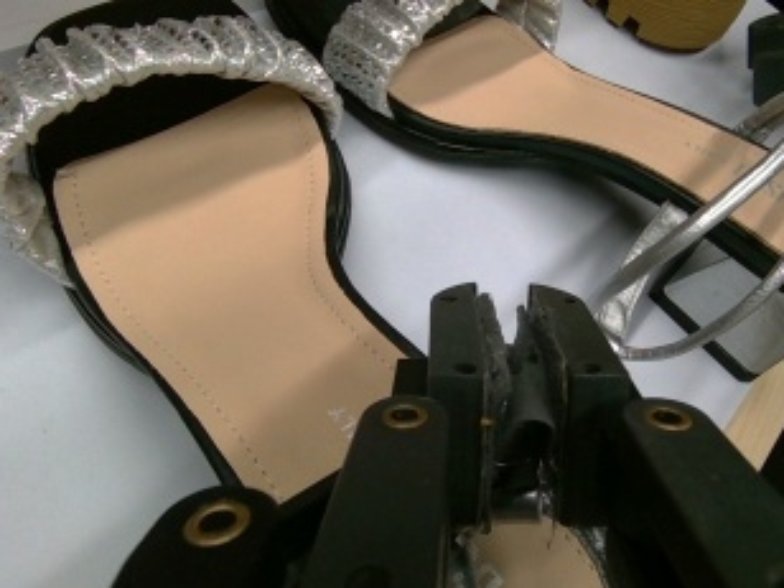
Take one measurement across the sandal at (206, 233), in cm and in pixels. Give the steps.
Actual span ≈ 10.2 cm
Edge pixels: (98, 332), (340, 113)
Apparent span = √((340 − 98)² + (332 − 113)²) = 326 px
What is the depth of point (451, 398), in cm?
8.1
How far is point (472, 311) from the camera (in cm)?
10.2
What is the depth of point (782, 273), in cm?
14.7
